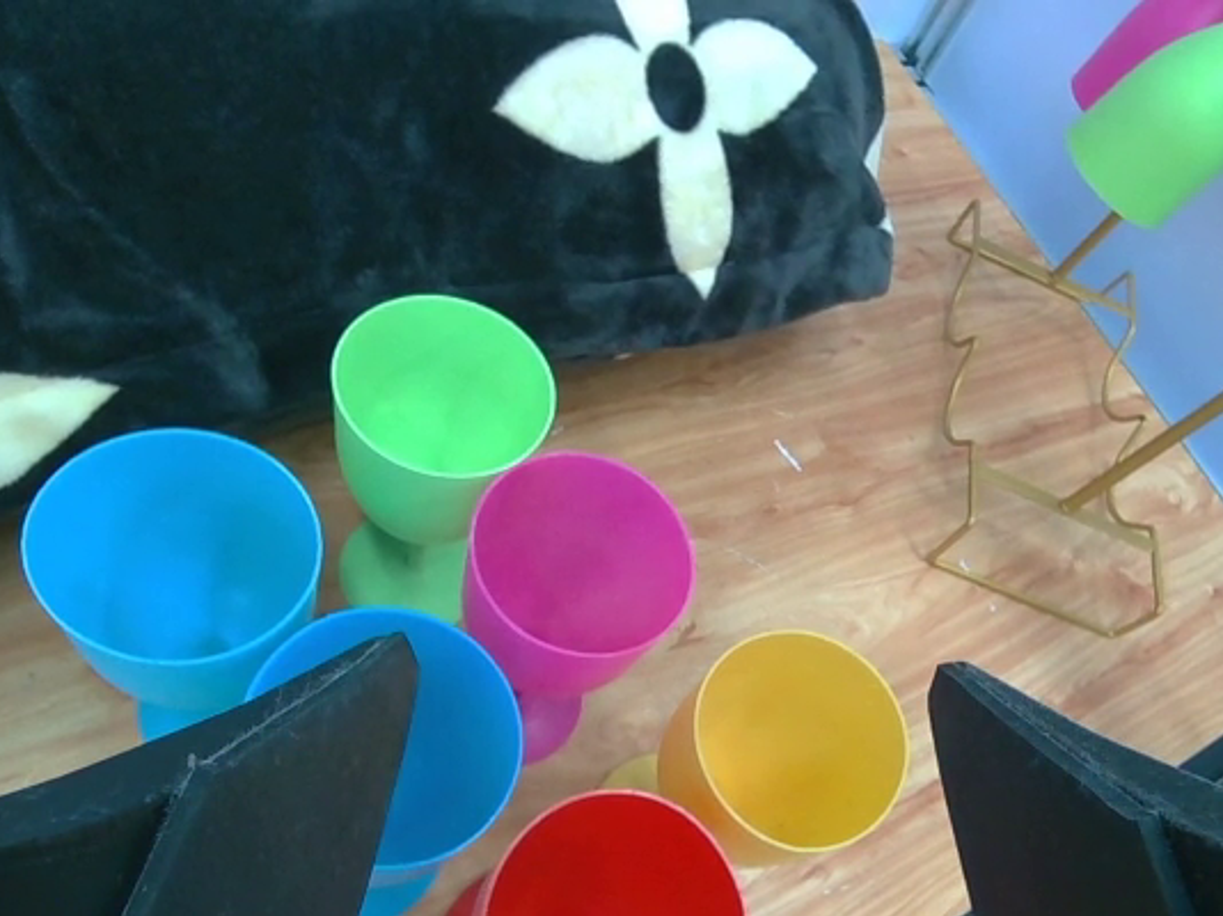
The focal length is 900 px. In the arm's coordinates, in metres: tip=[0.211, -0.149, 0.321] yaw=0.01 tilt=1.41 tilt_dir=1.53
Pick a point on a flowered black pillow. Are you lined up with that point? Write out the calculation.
Flowered black pillow: at (179, 188)
Where the gripper would land if it went straight down: (515, 854)
Gap right in the picture ≈ -0.152 m
Gap up in the picture ≈ 0.213 m
Picture right, in the arm's axes = (cos(yaw), sin(yaw)) = (cos(0.01), sin(0.01)) = (1.000, 0.010)
Picture up, in the arm's axes = (-sin(yaw), cos(yaw)) = (-0.010, 1.000)
Move = gap right * picture right + gap up * picture up = -0.152 * (1.000, 0.010) + 0.213 * (-0.010, 1.000) = (-0.154, 0.211) m
Goal = tip + move = (0.211, -0.149) + (-0.154, 0.211) = (0.057, 0.062) m
Distance to move = sqrt((-0.154)^2 + 0.211^2) = 0.261 m
Lined up (within 0.02 m)? 0.261 >= 0.02, so no
